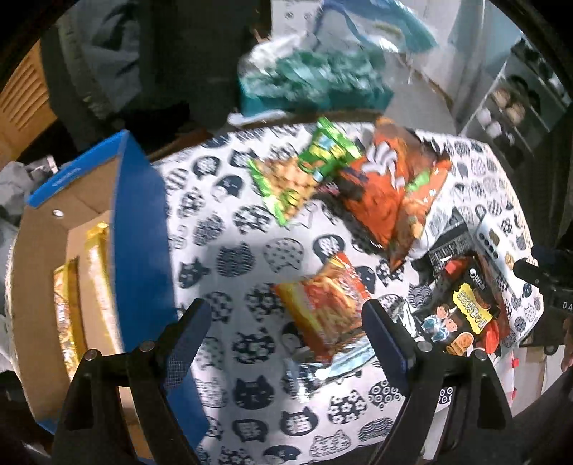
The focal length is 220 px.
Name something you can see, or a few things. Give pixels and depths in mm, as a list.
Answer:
- orange-red snack packet (322,307): 174 mm
- bench (229,258): 215 mm
- blue-edged cardboard box (140,229): 168 mm

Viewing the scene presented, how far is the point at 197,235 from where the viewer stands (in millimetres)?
231

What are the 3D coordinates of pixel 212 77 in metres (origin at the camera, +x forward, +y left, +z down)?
(0.271, 0.119, -0.269)

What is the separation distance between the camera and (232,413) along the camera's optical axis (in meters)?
0.162

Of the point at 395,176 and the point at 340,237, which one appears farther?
the point at 340,237

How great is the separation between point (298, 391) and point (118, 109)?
0.613 m

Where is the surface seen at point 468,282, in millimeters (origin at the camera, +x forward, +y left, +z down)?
(184, -211, 47)

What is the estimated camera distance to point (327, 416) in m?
0.164

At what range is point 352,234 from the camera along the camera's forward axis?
0.248m

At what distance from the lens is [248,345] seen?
186 millimetres

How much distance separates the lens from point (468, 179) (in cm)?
28.7

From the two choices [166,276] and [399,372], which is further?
[166,276]

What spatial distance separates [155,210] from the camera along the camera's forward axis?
21.3 cm

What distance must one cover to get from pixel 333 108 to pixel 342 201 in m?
0.282

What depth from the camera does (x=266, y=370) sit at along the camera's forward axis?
0.585 ft

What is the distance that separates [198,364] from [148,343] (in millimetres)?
149

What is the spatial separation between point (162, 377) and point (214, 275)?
0.514 feet

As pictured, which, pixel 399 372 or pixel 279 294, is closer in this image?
pixel 399 372
